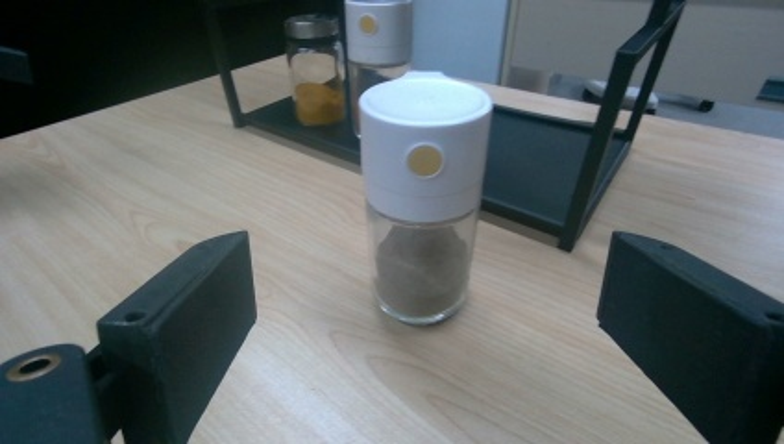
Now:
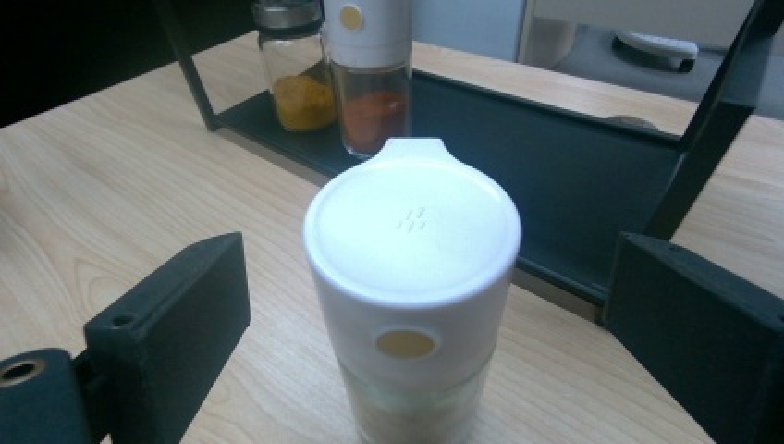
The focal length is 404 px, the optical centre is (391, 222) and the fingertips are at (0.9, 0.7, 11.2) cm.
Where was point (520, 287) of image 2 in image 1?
[499, 226]
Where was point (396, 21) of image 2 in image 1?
[402, 27]
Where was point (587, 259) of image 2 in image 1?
[549, 204]
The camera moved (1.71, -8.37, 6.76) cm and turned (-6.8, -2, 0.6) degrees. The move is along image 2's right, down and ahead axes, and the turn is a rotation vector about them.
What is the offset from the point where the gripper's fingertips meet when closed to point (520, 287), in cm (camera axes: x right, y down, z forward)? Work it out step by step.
Match in image 1: (499, 226)
Lens distortion: small
With the camera's turn undone = (499, 226) rotated by (6.8, 2, -0.6) degrees = (515, 176)
Disparity in y = 176 - 287 = -111 px
Pixels from centre = 176 - 222 = -46 px
Depth = (focal length · move down - pixels from centre · move ahead) / disparity = (404 · (-8.37) - (-46) · 6.76) / (-111) = (-3381.48 - (-310.96)) / (-111) = -3070.52 / (-111) = 27.7 cm
Right of the camera = (x - centre x) · depth / focal length = (520 - 391) · 27.7 / 404 = 8.8 cm
Down from the camera = (y - centre y) · depth / focal length = (287 - 222) · 27.7 / 404 = 4.5 cm
From the fingertips = (right, down, depth) - fingertips = (8.8, 4.5, 27.7) - (0.9, 0.7, 11.2) = (7.9, 3.8, 16.5) cm
Would the fingertips close on that exact spot? no
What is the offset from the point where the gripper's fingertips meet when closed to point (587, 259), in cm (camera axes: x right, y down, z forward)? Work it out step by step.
Match in image 1: (549, 204)
Lens distortion: small
With the camera's turn undone = (549, 204) rotated by (6.8, 2, -0.6) degrees = (567, 153)
Disparity in y = 153 - 259 = -106 px
Pixels from centre = 153 - 222 = -69 px
Depth = (focal length · move down - pixels from centre · move ahead) / disparity = (404 · (-8.37) - (-69) · 6.76) / (-106) = (-3381.48 - (-466.44)) / (-106) = -2915.04 / (-106) = 27.5 cm
Right of the camera = (x - centre x) · depth / focal length = (587 - 391) · 27.5 / 404 = 13.3 cm
Down from the camera = (y - centre y) · depth / focal length = (259 - 222) · 27.5 / 404 = 2.5 cm
From the fingertips = (right, down, depth) - fingertips = (13.3, 2.5, 27.5) - (0.9, 0.7, 11.2) = (12.4, 1.8, 16.3) cm
Would the fingertips close on that exact spot? no
